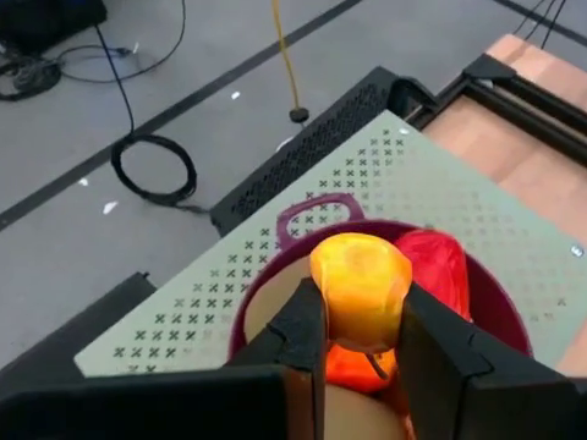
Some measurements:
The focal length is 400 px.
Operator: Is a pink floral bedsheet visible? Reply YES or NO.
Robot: NO
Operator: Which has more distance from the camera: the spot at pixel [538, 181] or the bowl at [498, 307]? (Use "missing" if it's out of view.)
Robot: spot at pixel [538, 181]
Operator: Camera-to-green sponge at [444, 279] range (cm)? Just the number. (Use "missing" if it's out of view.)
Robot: missing
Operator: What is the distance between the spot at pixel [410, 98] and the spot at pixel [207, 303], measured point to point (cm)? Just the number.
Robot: 43.3
